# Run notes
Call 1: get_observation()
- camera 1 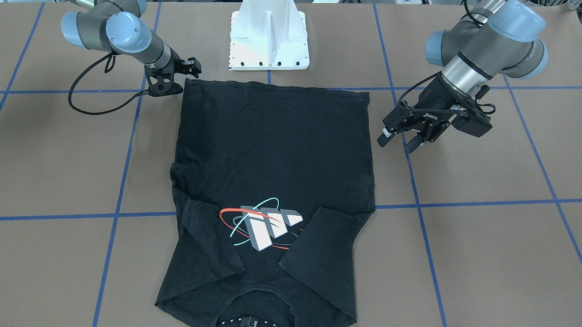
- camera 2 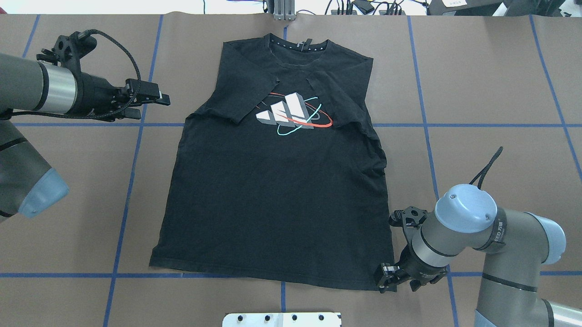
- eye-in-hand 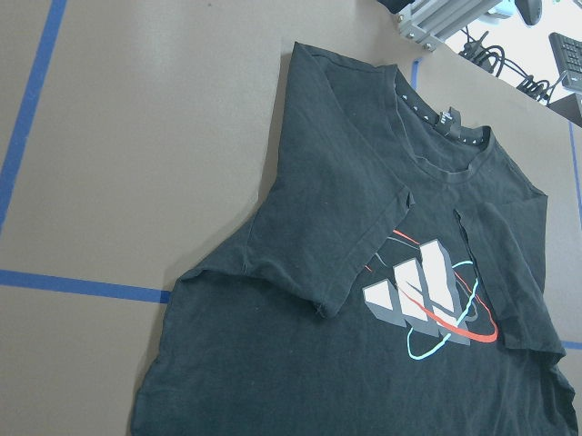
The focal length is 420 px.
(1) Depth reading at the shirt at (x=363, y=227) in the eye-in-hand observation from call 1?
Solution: I'd estimate 45 cm.
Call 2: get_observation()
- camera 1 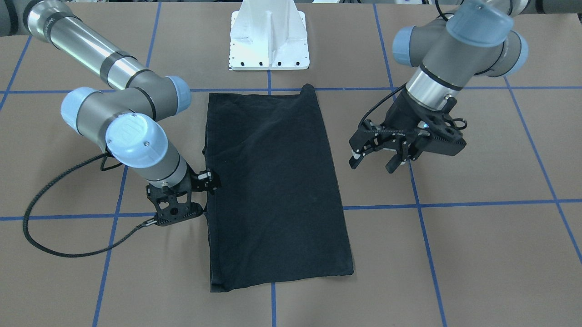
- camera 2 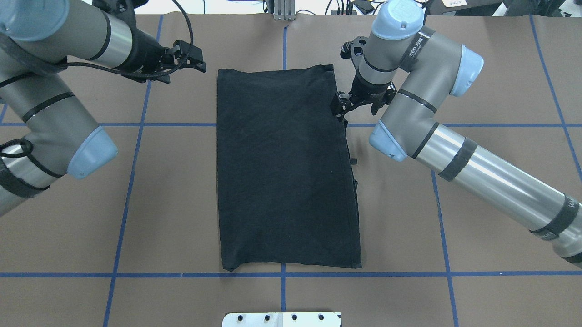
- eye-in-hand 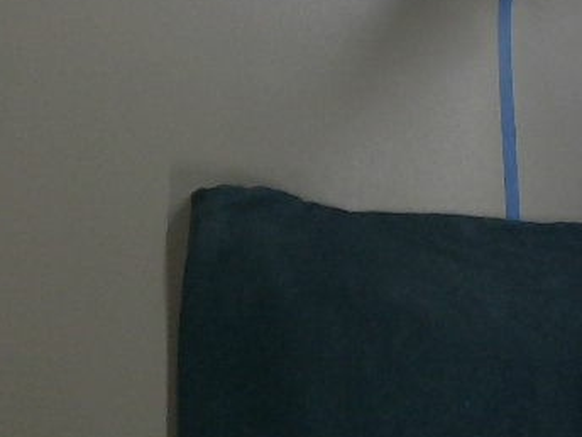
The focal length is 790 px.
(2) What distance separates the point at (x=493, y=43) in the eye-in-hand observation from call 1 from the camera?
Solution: That's 88 cm.
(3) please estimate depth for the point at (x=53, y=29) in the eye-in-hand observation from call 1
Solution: Around 33 cm.
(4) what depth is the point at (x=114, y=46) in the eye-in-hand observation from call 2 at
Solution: Looks like 42 cm.
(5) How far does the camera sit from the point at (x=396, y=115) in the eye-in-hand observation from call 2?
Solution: Looks like 46 cm.
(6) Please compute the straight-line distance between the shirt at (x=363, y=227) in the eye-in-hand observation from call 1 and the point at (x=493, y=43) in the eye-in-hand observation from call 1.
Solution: 66 cm
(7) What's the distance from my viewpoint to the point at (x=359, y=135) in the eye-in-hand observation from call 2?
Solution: Estimated at 45 cm.
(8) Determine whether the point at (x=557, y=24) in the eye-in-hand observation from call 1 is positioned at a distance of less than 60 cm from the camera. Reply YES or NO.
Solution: NO
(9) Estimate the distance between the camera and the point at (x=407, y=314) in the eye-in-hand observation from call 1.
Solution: Roughly 46 cm.
